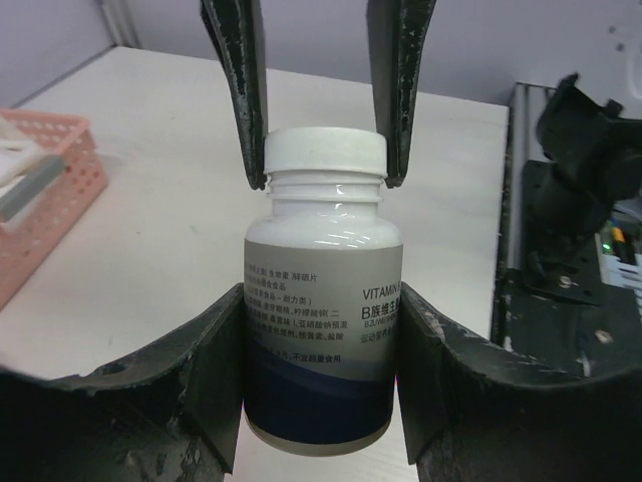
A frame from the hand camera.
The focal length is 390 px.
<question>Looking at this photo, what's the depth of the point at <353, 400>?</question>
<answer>The depth is 10.6 cm.</answer>
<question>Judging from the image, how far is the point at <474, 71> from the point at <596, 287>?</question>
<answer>The distance is about 41.3 cm.</answer>
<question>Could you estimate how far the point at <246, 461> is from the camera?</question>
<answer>I'd estimate 27.1 cm.</answer>
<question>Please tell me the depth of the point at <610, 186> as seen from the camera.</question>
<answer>About 30.8 cm.</answer>
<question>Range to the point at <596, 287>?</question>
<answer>35.1 cm from the camera.</answer>
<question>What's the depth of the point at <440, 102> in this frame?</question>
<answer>Somewhere near 57.9 cm.</answer>
